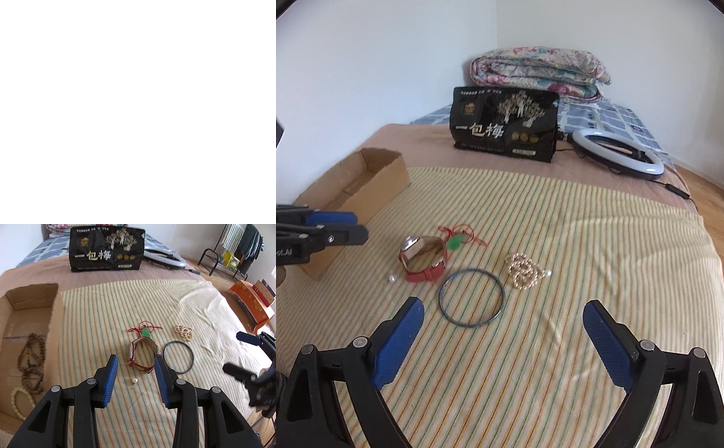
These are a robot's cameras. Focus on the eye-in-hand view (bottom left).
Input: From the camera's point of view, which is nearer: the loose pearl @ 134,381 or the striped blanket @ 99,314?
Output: loose pearl
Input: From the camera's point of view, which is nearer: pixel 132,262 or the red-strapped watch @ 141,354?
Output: red-strapped watch @ 141,354
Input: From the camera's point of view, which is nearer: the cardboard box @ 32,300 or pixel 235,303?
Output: cardboard box @ 32,300
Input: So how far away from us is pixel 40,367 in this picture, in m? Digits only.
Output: 0.150
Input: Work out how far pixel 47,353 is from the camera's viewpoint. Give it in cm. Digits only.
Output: 12.1
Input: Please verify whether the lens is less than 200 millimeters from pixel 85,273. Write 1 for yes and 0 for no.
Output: 0
